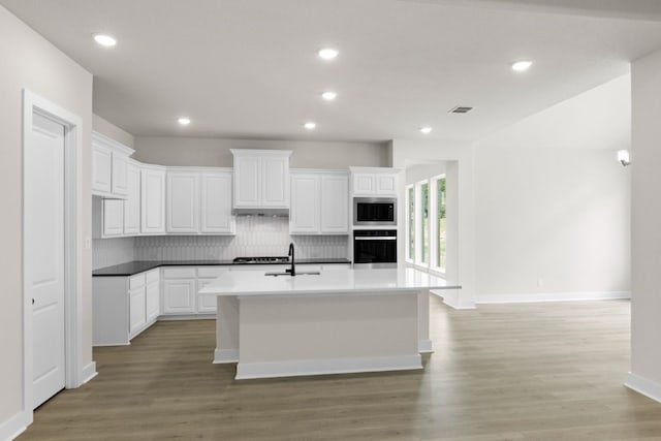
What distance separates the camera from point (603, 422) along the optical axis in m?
2.86

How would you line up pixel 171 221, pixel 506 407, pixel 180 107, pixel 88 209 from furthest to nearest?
pixel 171 221 > pixel 180 107 > pixel 88 209 > pixel 506 407

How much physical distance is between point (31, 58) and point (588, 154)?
27.0ft

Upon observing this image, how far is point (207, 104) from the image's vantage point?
4.71 m

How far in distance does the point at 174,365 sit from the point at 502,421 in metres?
3.02

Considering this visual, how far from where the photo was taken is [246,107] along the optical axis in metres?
4.84

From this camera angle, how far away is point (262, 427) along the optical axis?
9.20 feet

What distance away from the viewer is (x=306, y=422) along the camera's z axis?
2.86 metres

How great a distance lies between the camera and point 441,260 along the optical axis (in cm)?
852

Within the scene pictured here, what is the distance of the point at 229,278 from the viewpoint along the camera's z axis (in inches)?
158

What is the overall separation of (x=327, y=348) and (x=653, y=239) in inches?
112

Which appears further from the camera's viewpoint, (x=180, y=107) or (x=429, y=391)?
(x=180, y=107)

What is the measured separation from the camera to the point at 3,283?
2594 mm

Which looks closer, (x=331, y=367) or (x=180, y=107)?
(x=331, y=367)

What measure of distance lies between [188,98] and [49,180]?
5.79 feet

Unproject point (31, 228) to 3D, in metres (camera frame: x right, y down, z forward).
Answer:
(-2.12, 0.06, 2.89)

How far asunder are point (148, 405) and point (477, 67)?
3.89 metres

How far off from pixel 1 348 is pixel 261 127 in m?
4.03

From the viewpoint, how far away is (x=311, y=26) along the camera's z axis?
283cm

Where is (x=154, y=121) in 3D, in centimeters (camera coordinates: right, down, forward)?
(-236, -133, 547)

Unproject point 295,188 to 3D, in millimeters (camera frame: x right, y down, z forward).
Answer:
(-537, -497, 6332)

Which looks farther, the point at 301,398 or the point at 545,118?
the point at 545,118

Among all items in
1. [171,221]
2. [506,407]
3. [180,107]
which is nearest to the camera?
[506,407]
